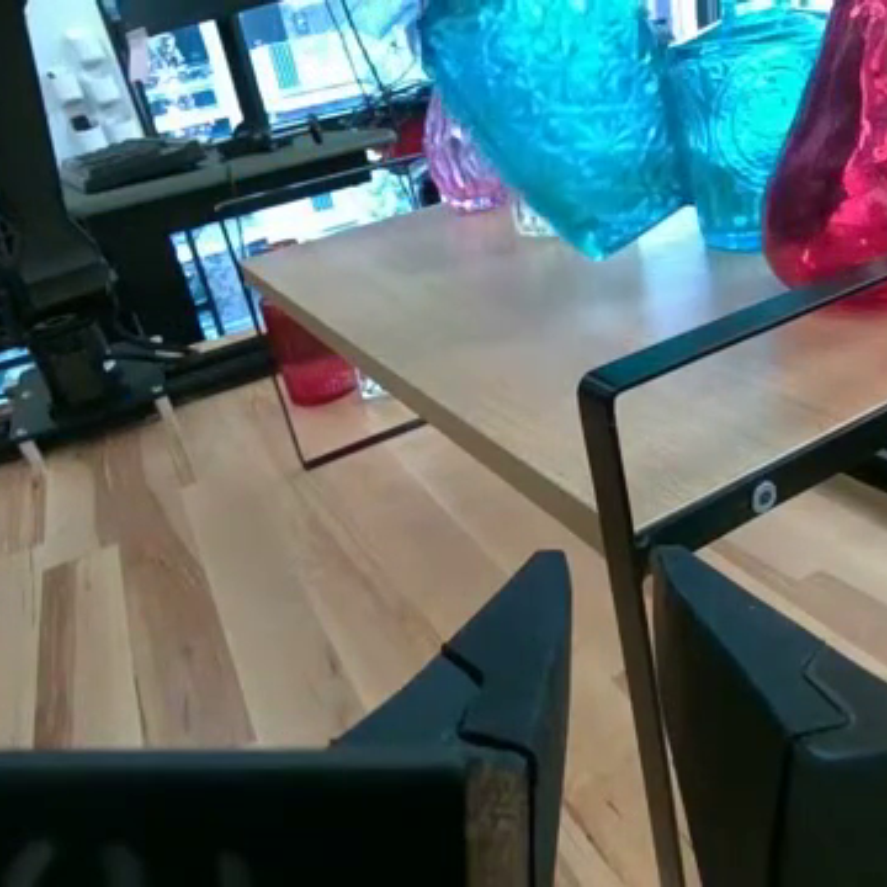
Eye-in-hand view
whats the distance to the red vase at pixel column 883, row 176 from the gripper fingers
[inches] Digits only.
6.9
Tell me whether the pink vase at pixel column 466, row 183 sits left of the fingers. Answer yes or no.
yes
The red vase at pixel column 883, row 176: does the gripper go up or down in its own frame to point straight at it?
up
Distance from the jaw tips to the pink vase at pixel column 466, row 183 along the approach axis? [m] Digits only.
0.407
